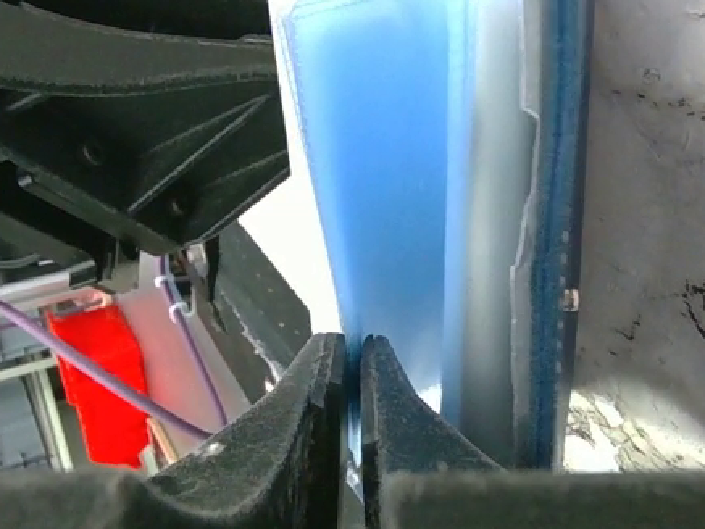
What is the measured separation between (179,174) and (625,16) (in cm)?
11.1

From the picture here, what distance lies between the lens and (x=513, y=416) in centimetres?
14.5

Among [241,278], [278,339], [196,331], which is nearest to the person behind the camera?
[278,339]

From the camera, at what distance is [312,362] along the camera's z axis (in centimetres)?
12.3

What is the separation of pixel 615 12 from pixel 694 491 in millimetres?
123

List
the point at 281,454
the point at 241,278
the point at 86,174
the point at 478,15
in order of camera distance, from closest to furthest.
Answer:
the point at 281,454 → the point at 478,15 → the point at 86,174 → the point at 241,278

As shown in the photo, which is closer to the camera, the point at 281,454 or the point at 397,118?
the point at 281,454

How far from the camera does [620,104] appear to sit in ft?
0.455

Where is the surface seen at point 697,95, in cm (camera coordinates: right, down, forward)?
(6.2, -3.0, 12.3)

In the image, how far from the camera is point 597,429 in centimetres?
16.9

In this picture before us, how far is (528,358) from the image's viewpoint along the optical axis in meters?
0.142

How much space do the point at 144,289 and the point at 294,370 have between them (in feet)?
1.902

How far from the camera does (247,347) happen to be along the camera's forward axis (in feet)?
1.364

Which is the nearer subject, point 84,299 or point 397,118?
point 397,118

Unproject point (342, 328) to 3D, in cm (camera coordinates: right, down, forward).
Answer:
(-0.2, 1.3, 14.3)

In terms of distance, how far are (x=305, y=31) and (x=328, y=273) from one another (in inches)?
1.81

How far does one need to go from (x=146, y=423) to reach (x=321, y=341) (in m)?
0.748

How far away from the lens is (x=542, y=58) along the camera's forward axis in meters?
0.129

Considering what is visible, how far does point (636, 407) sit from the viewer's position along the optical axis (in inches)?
6.13

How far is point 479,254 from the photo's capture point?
5.46 inches

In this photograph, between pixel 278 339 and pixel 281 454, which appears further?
pixel 278 339

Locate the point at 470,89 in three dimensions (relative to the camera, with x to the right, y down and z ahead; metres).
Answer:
(0.022, -0.033, 0.130)

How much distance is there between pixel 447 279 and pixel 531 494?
10.7cm
